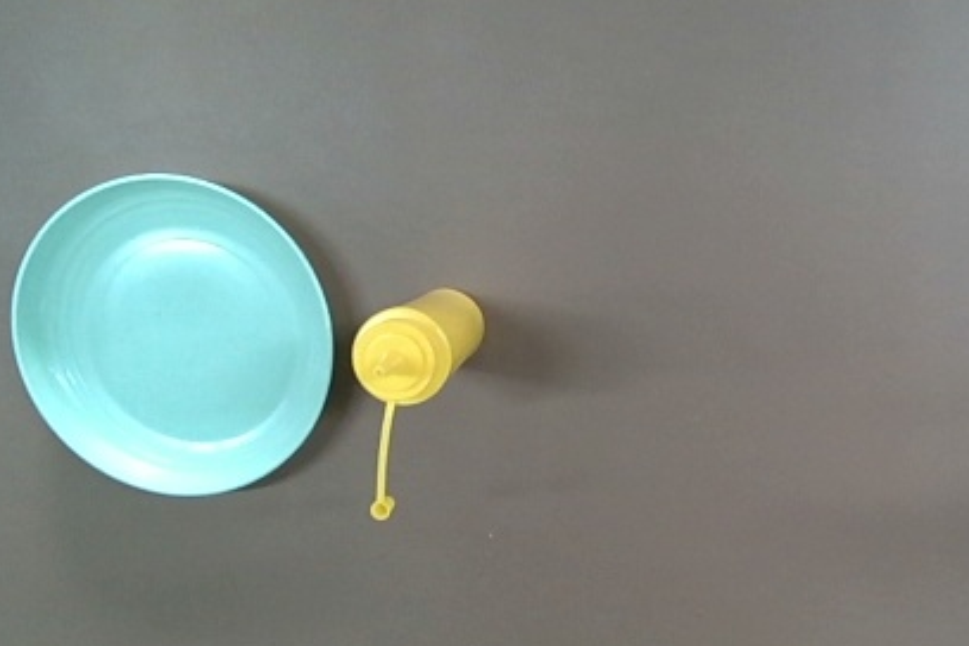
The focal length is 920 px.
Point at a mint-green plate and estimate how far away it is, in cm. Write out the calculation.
Position in the image: (172, 326)
Edge pixels: (13, 334), (331, 334)
Apparent size = 331 - 13 = 318 px
True size: about 19.7 cm
Distance = focal length * true size / apparent size = 920 * 19.7 / 318 = 57.0 cm
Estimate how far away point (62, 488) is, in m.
0.609
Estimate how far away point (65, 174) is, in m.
0.568
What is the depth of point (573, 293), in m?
0.576
